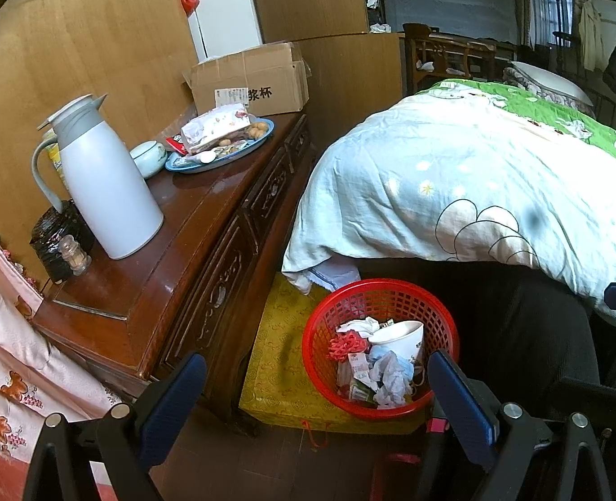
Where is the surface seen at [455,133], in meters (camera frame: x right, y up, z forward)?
(0.213, 0.177, 0.340)

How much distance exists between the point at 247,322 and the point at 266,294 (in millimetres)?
104

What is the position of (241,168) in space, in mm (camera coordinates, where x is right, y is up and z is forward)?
(-152, 188, 599)

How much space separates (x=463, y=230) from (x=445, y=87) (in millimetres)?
586

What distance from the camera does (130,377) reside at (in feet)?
0.929

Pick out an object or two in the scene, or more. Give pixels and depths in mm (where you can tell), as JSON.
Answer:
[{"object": "dark wooden cabinet", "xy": [191, 221], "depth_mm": 471}, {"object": "white thermos jug", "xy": [106, 181], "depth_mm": 358}, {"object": "white paper cup", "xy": [400, 336], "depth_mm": 408}, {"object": "cardboard box", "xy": [250, 86], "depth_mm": 825}, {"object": "light blue quilt", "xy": [474, 181], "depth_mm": 258}, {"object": "red mesh basket", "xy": [440, 329]}]

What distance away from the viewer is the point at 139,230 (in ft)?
1.421

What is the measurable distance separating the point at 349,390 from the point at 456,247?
0.847ft

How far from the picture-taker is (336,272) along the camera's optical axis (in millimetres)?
461

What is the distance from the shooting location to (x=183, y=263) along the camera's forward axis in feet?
1.278

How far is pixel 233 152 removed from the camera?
63.0 centimetres

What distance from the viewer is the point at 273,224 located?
0.729 metres

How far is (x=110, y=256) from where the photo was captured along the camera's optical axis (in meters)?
0.435

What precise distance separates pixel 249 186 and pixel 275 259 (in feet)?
0.721

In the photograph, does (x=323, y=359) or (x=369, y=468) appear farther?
(x=369, y=468)

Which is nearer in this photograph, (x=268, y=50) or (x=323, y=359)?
(x=323, y=359)

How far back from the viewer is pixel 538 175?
25.2cm

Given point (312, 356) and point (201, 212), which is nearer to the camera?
point (312, 356)
